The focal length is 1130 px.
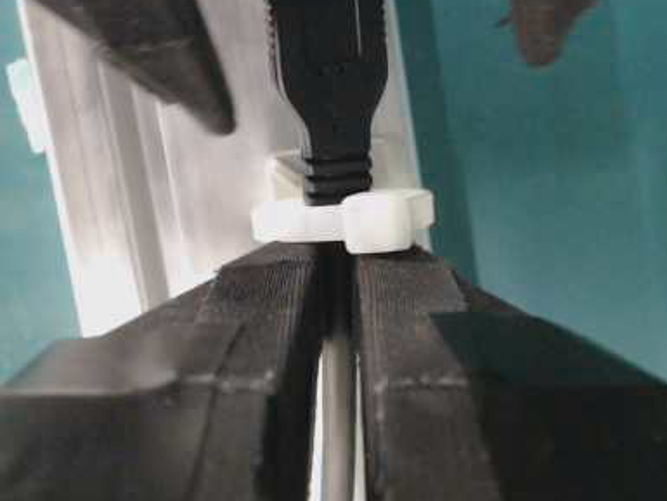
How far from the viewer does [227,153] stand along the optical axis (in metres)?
0.185

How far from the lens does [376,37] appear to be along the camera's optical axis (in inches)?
5.98

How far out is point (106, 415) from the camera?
78mm

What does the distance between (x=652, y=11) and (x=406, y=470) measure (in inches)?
6.20

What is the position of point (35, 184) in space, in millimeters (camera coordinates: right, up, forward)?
(-56, 12, 211)

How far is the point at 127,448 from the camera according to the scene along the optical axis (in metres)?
0.075

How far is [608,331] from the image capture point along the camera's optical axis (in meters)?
0.221

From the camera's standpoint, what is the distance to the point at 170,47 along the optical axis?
0.352 ft

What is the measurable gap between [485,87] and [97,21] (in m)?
0.123

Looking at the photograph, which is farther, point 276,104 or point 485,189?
point 485,189

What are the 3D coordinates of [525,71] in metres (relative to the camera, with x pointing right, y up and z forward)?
(0.036, 0.034, 0.212)

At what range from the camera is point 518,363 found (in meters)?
0.090

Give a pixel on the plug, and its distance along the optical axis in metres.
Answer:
(321, 9), 0.150 metres

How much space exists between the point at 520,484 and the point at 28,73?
15.8 cm

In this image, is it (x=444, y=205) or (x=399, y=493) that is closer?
(x=399, y=493)

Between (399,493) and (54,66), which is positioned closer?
(399,493)

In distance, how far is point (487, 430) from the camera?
80mm

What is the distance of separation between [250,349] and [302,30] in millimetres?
68
